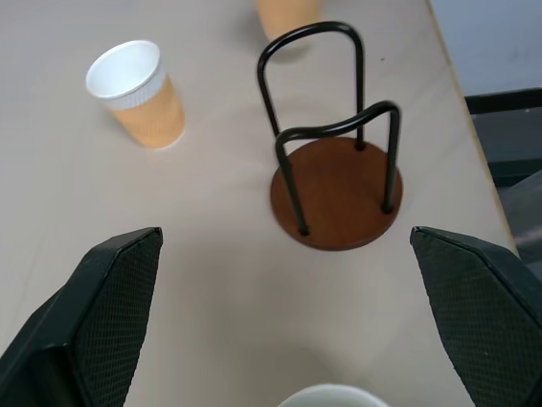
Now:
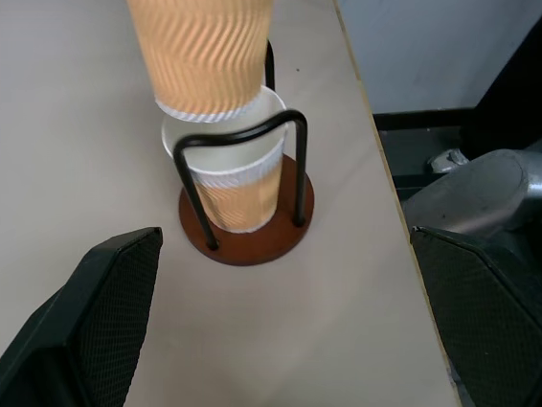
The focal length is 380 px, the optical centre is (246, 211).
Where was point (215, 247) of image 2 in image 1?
[306, 233]
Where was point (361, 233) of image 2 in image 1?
[453, 220]
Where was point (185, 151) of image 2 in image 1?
[286, 145]
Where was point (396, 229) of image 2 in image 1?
[492, 216]
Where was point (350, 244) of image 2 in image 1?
hidden
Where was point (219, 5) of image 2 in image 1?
moved
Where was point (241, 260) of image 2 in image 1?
[331, 244]
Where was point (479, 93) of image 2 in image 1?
out of view
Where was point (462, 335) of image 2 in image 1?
on the gripper
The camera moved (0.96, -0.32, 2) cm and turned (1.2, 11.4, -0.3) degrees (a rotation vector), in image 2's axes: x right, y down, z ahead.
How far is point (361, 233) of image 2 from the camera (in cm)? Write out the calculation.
Match in image 1: (453, 220)
Lens distortion: small
Without the rotation = (453, 220) rotated by (-1.2, -11.4, 0.3) degrees = (364, 228)
Shift in y = 228 - 233 = -5 px, too small to triangulate
Estimated depth ≈ 28.1 cm
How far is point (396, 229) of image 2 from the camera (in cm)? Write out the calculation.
Match in image 1: (492, 216)
Lens distortion: small
Without the rotation = (492, 216) rotated by (-1.2, -11.4, 0.3) degrees = (396, 224)
Shift in y = 224 - 229 = -5 px, too small to triangulate
Estimated depth ≈ 28.0 cm
